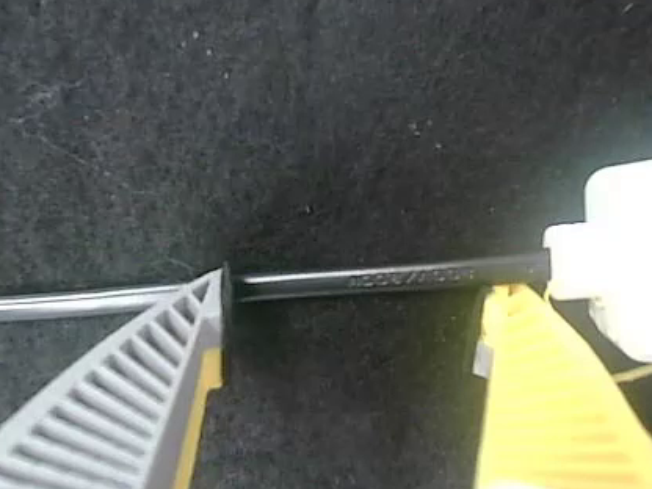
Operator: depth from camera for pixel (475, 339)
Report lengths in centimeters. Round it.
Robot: The depth is 12 centimeters.
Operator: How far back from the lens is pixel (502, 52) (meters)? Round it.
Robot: It's roughly 0.11 meters from the lens.
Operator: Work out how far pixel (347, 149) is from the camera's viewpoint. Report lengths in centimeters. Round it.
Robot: 12 centimeters or so.
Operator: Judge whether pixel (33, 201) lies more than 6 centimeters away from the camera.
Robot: yes
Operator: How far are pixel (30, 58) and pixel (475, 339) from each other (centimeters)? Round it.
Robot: 9 centimeters
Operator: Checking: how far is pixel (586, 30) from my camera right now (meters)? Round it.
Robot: About 0.11 meters from the camera.
